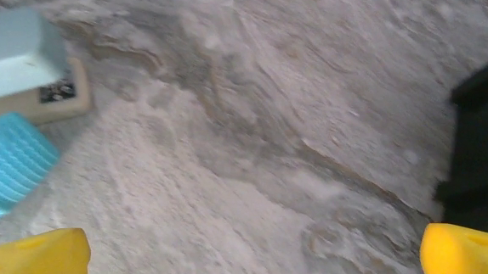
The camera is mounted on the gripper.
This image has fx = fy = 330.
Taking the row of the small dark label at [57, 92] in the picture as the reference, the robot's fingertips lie below it.
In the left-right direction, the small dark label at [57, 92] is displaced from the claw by 4.9 inches to the left.
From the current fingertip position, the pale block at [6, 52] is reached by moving 4.9 inches to the left, 1.2 inches up and 3.7 inches forward.
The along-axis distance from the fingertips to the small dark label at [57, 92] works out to 5.1 inches.
